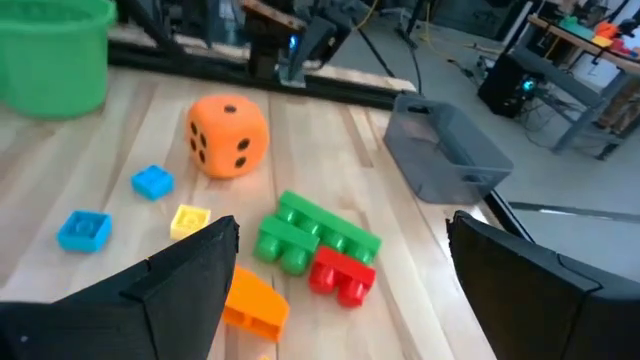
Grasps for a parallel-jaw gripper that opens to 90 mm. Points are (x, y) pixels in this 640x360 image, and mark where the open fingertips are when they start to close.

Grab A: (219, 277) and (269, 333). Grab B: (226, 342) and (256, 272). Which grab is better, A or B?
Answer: B

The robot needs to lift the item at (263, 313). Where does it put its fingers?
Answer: [[249, 351], [271, 283]]

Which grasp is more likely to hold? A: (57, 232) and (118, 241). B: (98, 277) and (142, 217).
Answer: A

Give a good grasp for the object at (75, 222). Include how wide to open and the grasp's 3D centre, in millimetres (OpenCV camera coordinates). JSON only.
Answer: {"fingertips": [[59, 270], [106, 209]], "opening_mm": 74, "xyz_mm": [-222, 57, 308]}

